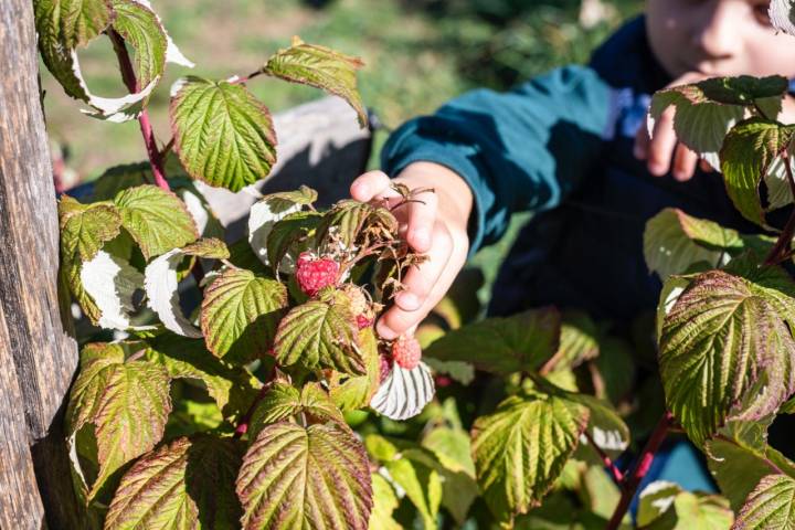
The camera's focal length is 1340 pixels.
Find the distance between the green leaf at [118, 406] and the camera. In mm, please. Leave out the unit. 809
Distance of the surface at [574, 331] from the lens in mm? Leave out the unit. 1195
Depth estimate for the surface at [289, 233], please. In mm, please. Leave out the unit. 826
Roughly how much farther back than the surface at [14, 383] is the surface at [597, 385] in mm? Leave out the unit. 379
